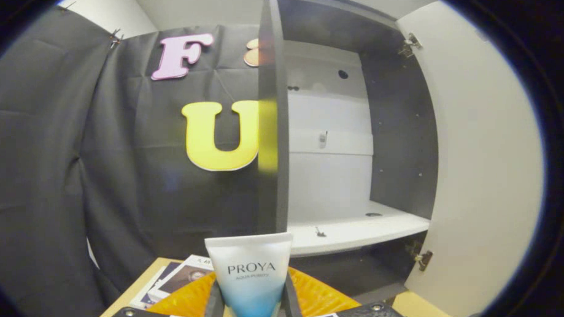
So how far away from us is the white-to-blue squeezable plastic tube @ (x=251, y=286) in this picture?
It's roughly 0.093 meters from the lens.

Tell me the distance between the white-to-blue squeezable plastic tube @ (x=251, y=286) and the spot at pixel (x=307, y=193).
0.487 meters

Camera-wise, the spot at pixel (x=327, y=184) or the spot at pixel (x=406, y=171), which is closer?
The spot at pixel (x=406, y=171) sits closer.

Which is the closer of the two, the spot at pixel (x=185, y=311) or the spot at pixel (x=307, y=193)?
The spot at pixel (x=185, y=311) is nearer.

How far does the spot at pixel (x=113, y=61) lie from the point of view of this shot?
About 0.636 meters.

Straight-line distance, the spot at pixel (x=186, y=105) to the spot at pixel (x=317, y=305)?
The distance is about 0.854 meters.

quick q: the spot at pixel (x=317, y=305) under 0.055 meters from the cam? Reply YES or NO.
NO

